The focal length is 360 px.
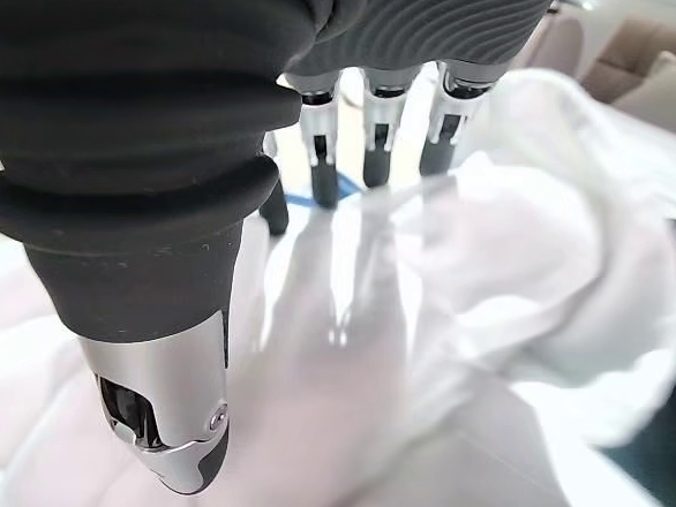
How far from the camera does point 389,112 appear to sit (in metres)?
0.148

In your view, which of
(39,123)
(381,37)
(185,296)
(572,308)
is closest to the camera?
(39,123)

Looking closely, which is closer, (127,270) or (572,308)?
(127,270)

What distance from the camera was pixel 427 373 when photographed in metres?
0.135

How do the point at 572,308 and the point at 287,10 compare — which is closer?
the point at 287,10

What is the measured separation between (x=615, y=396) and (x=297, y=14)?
16.1 centimetres

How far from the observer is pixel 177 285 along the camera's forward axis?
0.059 metres

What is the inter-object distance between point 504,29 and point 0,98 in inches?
3.96

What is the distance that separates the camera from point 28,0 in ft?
0.116

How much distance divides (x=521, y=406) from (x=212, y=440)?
0.106m

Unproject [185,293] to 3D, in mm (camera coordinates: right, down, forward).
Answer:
(-26, 7, 60)

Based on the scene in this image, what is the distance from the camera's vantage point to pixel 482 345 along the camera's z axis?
0.460 ft

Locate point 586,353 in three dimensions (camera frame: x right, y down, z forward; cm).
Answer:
(9.6, 3.9, 14.4)

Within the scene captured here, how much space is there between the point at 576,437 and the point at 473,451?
0.037m

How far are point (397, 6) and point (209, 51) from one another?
0.055 meters

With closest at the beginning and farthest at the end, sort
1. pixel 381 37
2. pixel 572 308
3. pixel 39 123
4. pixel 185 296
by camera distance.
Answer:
pixel 39 123 → pixel 185 296 → pixel 381 37 → pixel 572 308

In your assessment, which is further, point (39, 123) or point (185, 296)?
point (185, 296)

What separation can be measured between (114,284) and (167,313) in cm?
1.0

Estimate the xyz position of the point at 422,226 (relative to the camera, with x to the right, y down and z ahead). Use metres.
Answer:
(0.038, -0.012, 0.165)

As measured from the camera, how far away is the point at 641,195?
156 mm

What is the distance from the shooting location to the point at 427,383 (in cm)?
13.3

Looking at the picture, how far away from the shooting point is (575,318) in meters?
0.151

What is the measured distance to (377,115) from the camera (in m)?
0.150
